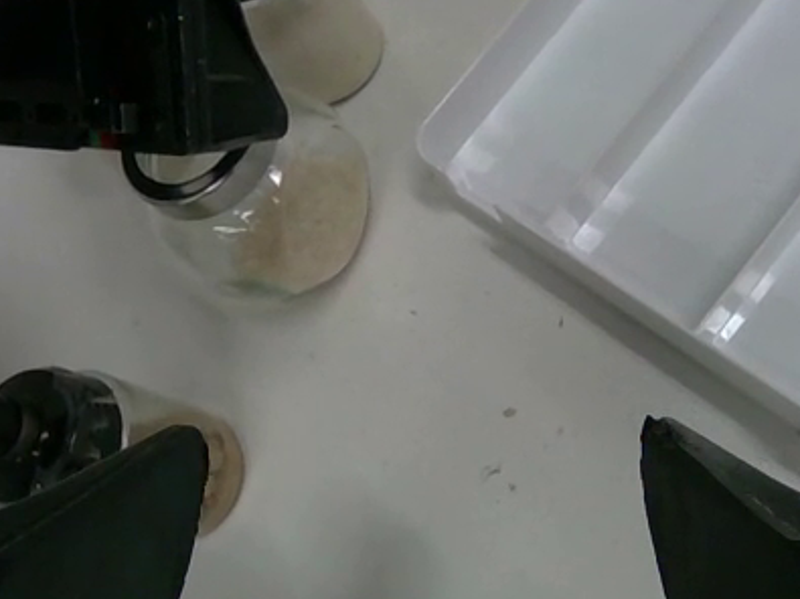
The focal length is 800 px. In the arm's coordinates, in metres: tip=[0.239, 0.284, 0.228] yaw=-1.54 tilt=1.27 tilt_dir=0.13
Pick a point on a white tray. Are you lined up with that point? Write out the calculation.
White tray: pixel (784, 108)
Spot straight below the gripper: (596, 557)
Offset right in the image ≈ 0.101 m
Offset up in the image ≈ 0.189 m
Image right, in the arm's axes = (cos(yaw), sin(yaw)) = (cos(-1.54), sin(-1.54)) = (0.031, -1.000)
Image up, in the arm's axes = (-sin(yaw), cos(yaw)) = (1.000, 0.031)
Move = offset right × image right + offset up × image up = 0.101 × (0.031, -1.000) + 0.189 × (1.000, 0.031) = (0.192, -0.095) m
Target = tip + move = (0.239, 0.284) + (0.192, -0.095) = (0.431, 0.189) m
Distance to move = √(0.192² + (-0.095)²) = 0.214 m
Lined up (within 0.02 m)? 0.214 ≥ 0.02, so no
